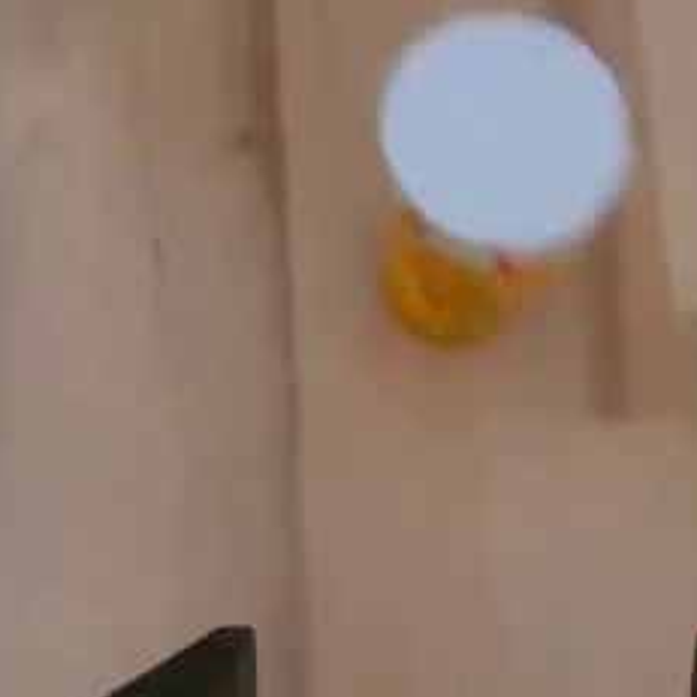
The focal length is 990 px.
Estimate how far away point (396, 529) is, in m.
0.228
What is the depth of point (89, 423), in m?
0.226
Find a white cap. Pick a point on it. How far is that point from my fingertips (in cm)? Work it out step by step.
Where the fingertips would meet: pixel (494, 665), depth ≈ 10.9 cm
White cap: pixel (505, 113), depth ≈ 17.2 cm
Forward = object depth - fingertip depth = 17.2 - 10.9 = 6.3 cm
Right of the fingertips ≈ 0.8 cm
Down from the fingertips ≈ -8.6 cm
Straight-line distance = √(forward² + right² + down²) = √(6.3² + 0.8² + (-8.6)²) = 10.7 cm
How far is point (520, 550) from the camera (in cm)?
22.9
